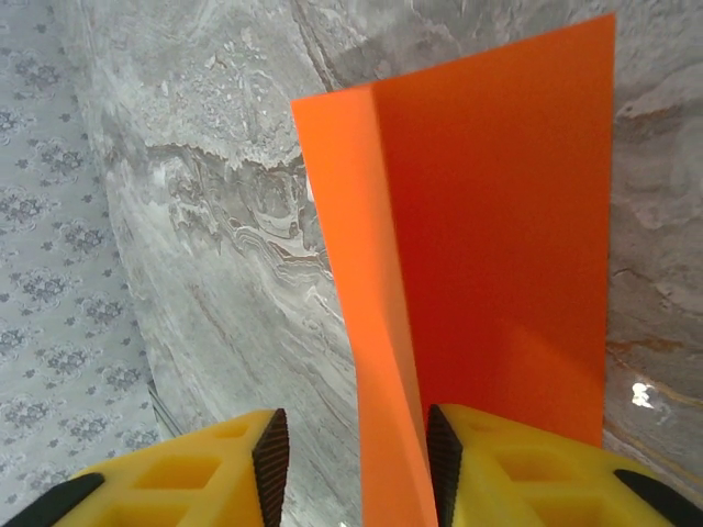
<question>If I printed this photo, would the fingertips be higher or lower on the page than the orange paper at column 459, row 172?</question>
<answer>lower</answer>
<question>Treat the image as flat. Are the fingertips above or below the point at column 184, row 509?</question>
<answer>above</answer>
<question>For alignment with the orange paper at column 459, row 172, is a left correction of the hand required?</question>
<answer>no</answer>
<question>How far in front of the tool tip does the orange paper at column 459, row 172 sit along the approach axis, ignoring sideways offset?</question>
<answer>around 2.3 centimeters</answer>
